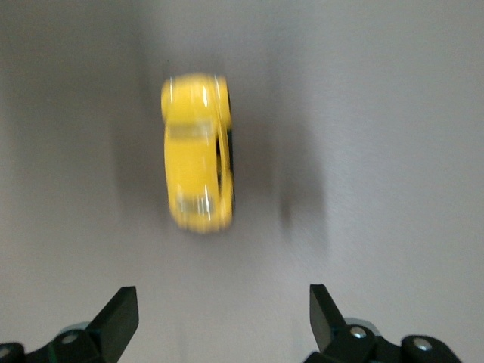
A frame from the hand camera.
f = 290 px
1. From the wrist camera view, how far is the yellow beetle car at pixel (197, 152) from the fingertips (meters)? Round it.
0.08 metres.
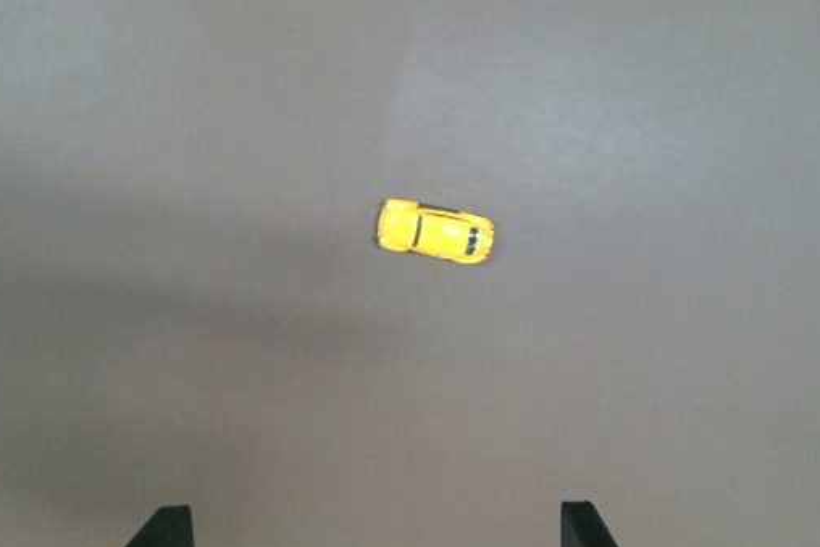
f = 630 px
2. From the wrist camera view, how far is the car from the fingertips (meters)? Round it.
0.40 metres.
